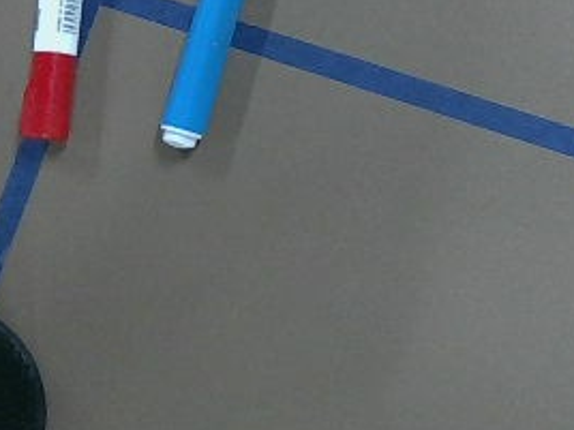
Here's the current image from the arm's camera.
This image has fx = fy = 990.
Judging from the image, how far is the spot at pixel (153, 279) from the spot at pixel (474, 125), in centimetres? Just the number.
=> 12.8
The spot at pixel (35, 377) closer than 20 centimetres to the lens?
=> Nope.
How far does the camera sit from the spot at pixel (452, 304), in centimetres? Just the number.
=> 34.8
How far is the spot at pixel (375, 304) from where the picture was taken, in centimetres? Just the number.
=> 35.2
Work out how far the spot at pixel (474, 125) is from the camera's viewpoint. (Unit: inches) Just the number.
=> 13.7
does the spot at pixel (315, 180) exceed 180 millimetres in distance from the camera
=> Yep.
